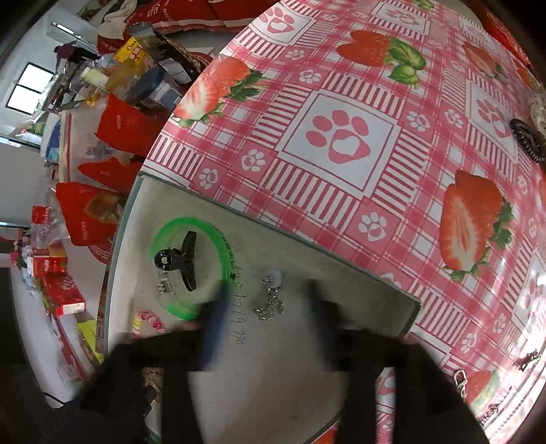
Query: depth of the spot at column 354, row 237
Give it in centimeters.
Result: 12.8cm.
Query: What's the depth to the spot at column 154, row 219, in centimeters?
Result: 17.1cm.
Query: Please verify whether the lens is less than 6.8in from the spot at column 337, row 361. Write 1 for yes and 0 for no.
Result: 1
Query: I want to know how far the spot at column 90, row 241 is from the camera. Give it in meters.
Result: 0.305m.
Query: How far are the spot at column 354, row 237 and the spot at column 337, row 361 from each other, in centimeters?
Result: 8.0cm.
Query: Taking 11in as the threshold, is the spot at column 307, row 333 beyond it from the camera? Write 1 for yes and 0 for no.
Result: 0
